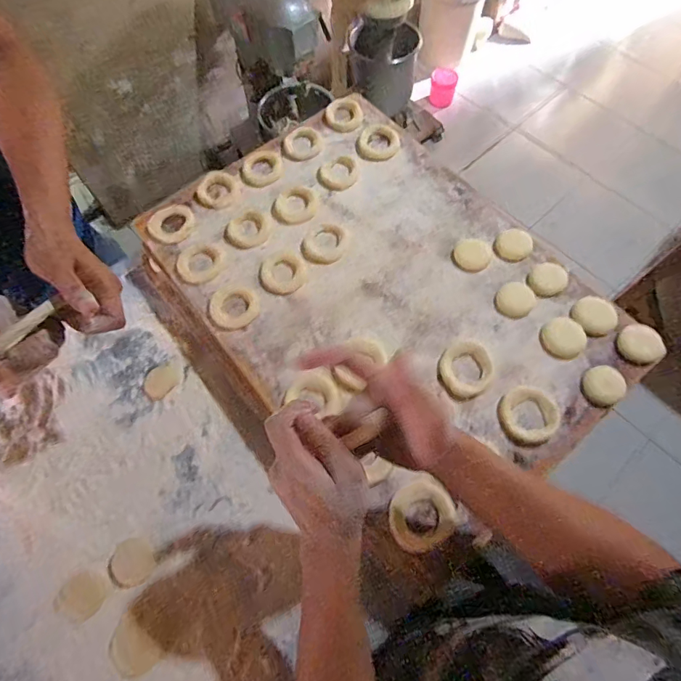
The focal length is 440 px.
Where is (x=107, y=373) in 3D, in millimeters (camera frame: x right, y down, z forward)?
(-327, 46, 616)

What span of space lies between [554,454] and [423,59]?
219.8cm

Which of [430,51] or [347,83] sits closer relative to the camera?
[347,83]

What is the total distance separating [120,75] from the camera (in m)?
1.627

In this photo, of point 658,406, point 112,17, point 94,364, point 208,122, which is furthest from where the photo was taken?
point 208,122

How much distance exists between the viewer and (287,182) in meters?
0.666

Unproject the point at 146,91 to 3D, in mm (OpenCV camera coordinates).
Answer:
(-754, -969, 1703)

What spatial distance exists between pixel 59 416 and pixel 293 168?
1.591ft

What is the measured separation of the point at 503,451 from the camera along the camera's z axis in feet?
1.649

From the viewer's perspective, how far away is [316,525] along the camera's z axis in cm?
33.9

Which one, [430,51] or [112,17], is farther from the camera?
[430,51]

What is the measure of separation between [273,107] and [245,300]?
131.6cm

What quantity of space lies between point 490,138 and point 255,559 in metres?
2.163

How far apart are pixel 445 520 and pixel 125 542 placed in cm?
37.1

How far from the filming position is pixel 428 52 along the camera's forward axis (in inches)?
82.76

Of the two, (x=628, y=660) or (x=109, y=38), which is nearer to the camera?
(x=628, y=660)

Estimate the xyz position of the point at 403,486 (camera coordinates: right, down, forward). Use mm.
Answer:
(70, 163, 491)

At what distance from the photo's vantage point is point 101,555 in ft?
1.669

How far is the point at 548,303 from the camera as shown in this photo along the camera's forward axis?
1.883 ft

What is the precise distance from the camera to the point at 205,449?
0.566 meters

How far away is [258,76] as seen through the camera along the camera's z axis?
153.4cm

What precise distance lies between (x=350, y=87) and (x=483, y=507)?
178.2 cm

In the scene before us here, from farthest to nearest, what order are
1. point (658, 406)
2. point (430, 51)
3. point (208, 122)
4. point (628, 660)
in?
point (430, 51) > point (208, 122) > point (658, 406) > point (628, 660)
